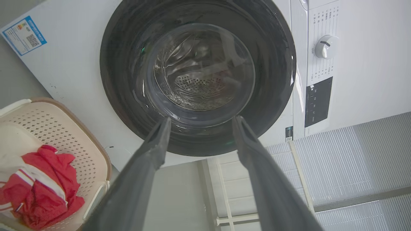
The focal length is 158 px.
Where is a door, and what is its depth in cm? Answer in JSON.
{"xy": [197, 73], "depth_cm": 47.1}
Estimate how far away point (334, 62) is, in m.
0.413
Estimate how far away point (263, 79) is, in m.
0.408
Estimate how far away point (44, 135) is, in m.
0.426
